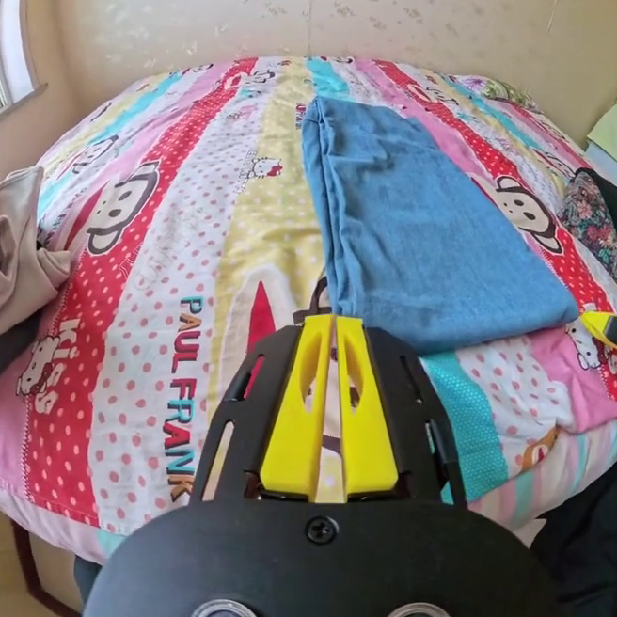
Need to know the nearer one: the point at (500, 233) or the point at (407, 467). Answer: the point at (407, 467)
distance from camera to the point at (528, 348)? (Unit: centimetres) A rough figure will do. Answer: 25 centimetres
Compute the norm of the vector from the point at (155, 180) to the point at (281, 265). (Unit: centimetres) A rough figure will do. Answer: 34 centimetres
